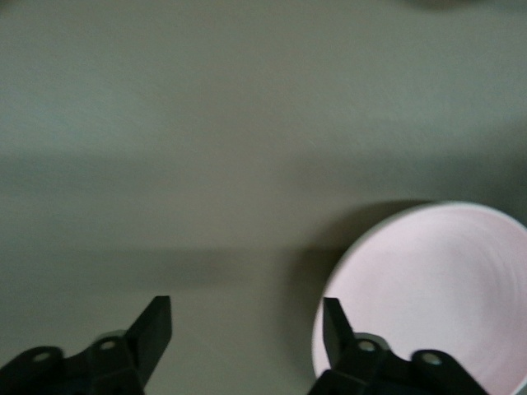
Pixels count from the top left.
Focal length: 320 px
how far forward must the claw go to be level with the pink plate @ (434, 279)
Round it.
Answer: The pink plate @ (434, 279) is 0.10 metres ahead.
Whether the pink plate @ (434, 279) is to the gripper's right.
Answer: Yes
